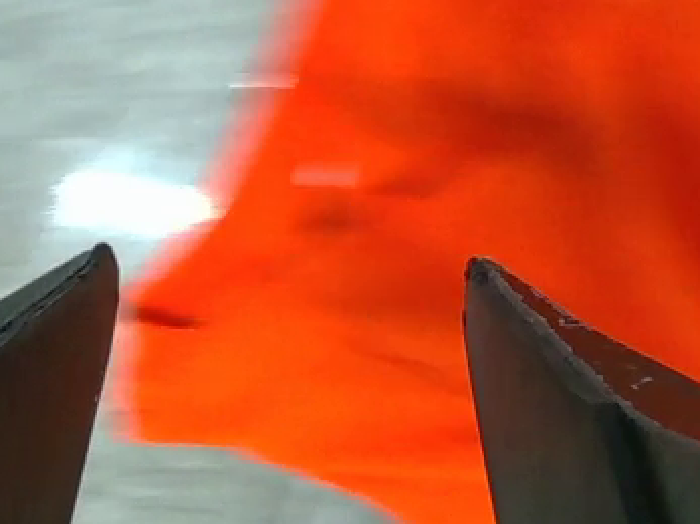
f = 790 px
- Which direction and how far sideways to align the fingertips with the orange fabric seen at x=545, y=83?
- 7.0 cm right.
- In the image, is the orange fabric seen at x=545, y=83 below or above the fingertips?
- Above.
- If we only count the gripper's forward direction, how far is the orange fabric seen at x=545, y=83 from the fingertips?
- 8.6 cm.
